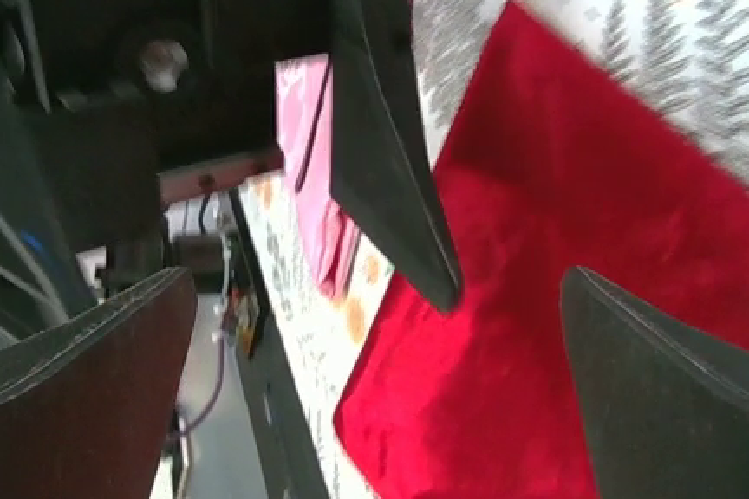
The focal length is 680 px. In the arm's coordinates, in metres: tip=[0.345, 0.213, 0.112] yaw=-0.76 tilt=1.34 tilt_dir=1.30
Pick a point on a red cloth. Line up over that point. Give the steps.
Red cloth: pixel (560, 174)
Spot straight below the gripper: (674, 286)
Gap right in the image ≈ -0.045 m
Gap up in the image ≈ 0.040 m
Image right, in the arm's axes = (cos(yaw), sin(yaw)) = (cos(-0.76), sin(-0.76)) = (0.725, -0.689)
Image up, in the arm's axes = (-sin(yaw), cos(yaw)) = (0.689, 0.725)
Move = gap right × image right + gap up × image up = -0.045 × (0.725, -0.689) + 0.040 × (0.689, 0.725) = (-0.005, 0.060) m
New position = tip + move = (0.345, 0.213) + (-0.005, 0.060) = (0.340, 0.273) m
Length of the move = √((-0.005)² + 0.060²) = 0.060 m
Lined up already (within 0.02 m)? 0.060 ≥ 0.02, so no
